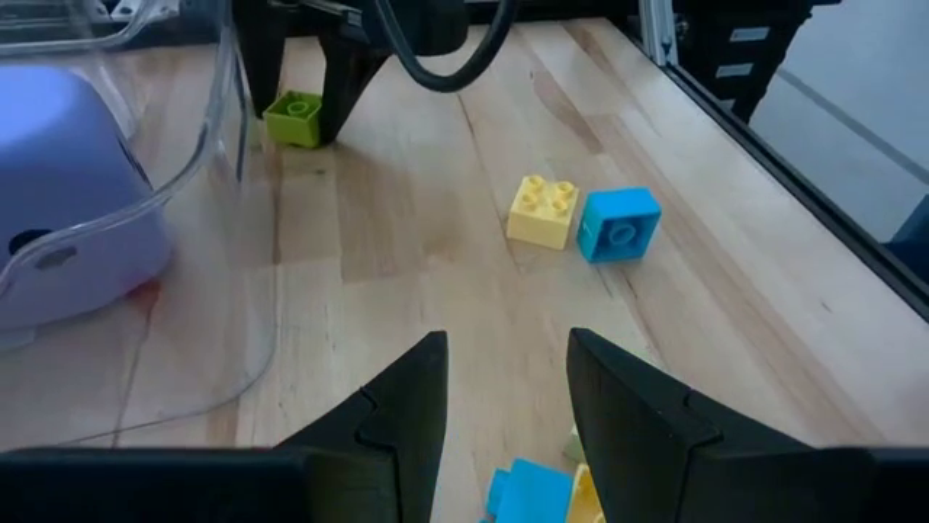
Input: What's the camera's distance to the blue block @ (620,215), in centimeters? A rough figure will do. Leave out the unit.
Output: 22
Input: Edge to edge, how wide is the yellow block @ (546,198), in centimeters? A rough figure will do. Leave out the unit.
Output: 3
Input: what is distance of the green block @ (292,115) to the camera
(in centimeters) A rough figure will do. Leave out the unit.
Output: 30
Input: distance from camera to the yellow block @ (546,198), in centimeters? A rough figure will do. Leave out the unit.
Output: 25
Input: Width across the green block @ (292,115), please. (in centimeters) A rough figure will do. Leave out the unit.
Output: 3
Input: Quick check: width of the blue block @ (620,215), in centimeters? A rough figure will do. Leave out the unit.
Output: 4
